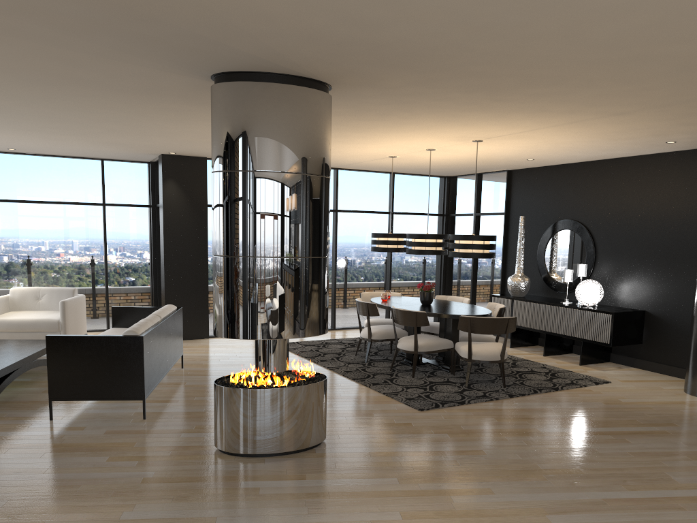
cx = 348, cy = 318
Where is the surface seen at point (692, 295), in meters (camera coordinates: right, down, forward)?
(4.11, -0.28, 7.17)

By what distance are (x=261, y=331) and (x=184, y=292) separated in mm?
5097

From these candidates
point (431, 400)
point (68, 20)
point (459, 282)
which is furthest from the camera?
point (459, 282)

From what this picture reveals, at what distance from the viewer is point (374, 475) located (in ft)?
13.7

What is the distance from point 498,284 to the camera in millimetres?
10088

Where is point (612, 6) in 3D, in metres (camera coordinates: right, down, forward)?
(1.23, -1.45, 2.79)

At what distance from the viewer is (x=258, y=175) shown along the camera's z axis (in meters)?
4.16

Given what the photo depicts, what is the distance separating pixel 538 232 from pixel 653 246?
1.95m

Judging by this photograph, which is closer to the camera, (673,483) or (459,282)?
(673,483)

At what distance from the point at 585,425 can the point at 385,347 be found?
3.78 m

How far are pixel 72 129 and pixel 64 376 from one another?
120 inches

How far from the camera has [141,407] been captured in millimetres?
5656

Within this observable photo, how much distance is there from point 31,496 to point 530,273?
303 inches

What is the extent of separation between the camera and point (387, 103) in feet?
16.3

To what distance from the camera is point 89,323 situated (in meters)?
9.69

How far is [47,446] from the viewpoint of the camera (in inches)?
181

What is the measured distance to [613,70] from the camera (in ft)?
12.6

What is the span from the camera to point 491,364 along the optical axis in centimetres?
781

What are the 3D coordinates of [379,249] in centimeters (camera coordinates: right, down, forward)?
(43, -97, 835)

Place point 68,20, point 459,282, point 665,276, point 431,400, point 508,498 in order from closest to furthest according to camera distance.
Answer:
point 68,20, point 508,498, point 431,400, point 665,276, point 459,282

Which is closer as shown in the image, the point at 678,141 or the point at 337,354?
the point at 678,141

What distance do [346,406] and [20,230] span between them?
6290 millimetres

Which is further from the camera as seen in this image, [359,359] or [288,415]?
[359,359]
